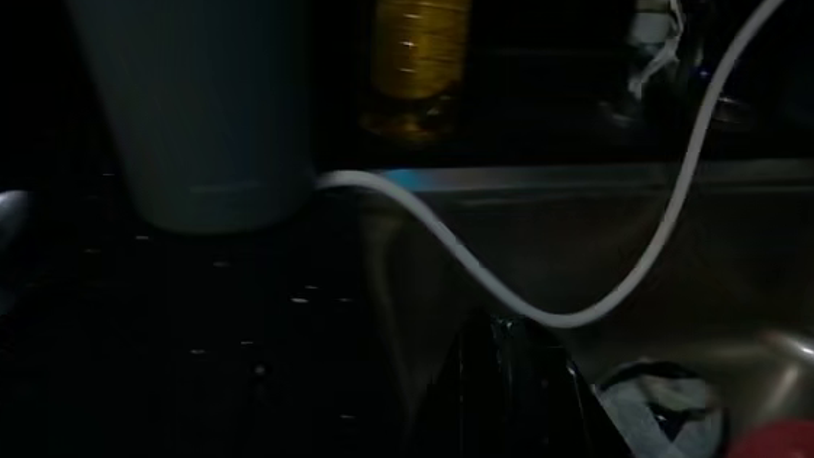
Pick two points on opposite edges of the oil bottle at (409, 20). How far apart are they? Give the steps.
Actual size ≈ 7.7 cm
Edges: (364, 19), (467, 22)
Size in the image = √((467 − 364)² + (22 − 19)²) = 103 px
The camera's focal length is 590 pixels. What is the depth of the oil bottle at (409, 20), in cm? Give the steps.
Depth = focal length × actual size / size in the image = 590 × 7.7 / 103 = 44.1 cm
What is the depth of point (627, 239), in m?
0.514
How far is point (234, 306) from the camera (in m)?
0.286
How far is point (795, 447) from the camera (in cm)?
50.3
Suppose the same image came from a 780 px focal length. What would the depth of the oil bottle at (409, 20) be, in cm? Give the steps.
Depth = focal length × actual size / size in the image = 780 × 7.7 / 103 = 58.3 cm
